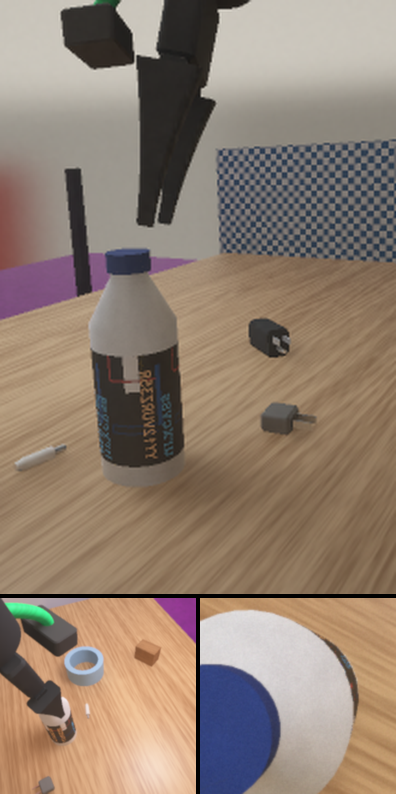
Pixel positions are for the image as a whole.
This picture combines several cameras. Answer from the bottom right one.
1. Give the depth of the spot at [299, 634] relative to the camera.
[A] 0.341 m [B] 0.171 m
B
2. I'd like the distance from the camera to the bottle at [236, 720].
[A] 0.039 m [B] 0.071 m [C] 0.021 m [D] 0.129 m
D
3. Work out which of the spot at [349, 635] and the spot at [252, 791] is closer to the camera.
[A] the spot at [252, 791] [B] the spot at [349, 635]
A
4. What's the spatial distance between the spot at [200, 646] and the bottle at [236, 720]?
[A] 0.289 m [B] 0.077 m [C] 0.039 m [D] 0.149 m
C
5. the camera and the spot at [200, 646] more than 0.09 m apart?
[A] Yes [B] No
A
6. What's the camera depth reading for the spot at [235, 771]?
[A] 0.130 m [B] 0.092 m
A
7. Let me know the depth of the spot at [254, 776].
[A] 0.078 m [B] 0.129 m [C] 0.028 m [D] 0.047 m
B
8. Find the distance between the spot at [299, 634] and the spot at [252, 791].
[A] 0.093 m [B] 0.031 m [C] 0.045 m [D] 0.065 m
C
